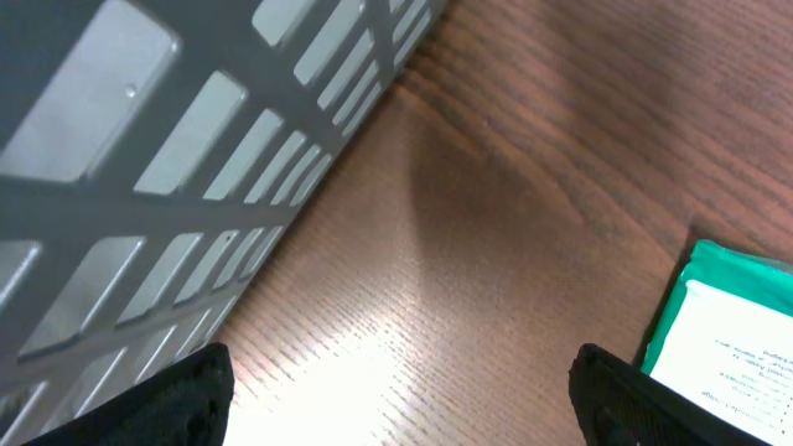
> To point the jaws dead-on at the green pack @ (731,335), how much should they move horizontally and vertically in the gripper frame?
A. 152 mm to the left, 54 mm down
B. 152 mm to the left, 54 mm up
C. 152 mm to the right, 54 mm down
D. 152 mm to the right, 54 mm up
C
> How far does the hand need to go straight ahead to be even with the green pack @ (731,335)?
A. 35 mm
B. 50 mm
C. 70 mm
C
